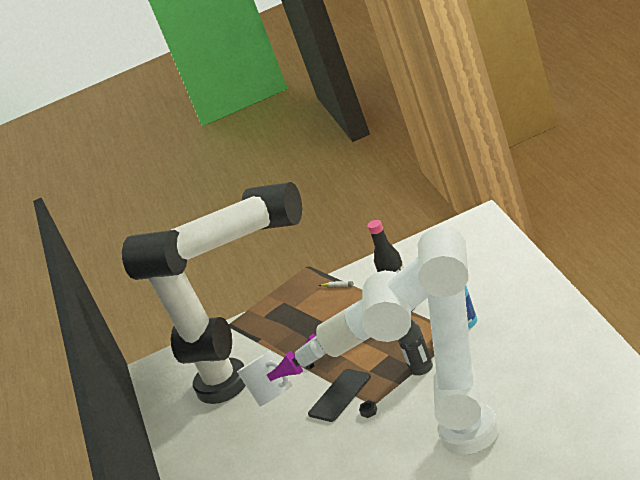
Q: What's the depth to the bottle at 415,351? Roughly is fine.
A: About 2.7 m
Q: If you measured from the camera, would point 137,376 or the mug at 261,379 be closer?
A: The mug at 261,379
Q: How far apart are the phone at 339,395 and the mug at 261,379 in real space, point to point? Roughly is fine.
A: About 0.3 m
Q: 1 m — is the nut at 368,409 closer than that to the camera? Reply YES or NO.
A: NO
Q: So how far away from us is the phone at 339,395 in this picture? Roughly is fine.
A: About 2.8 m
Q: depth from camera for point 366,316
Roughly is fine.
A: About 2.3 m
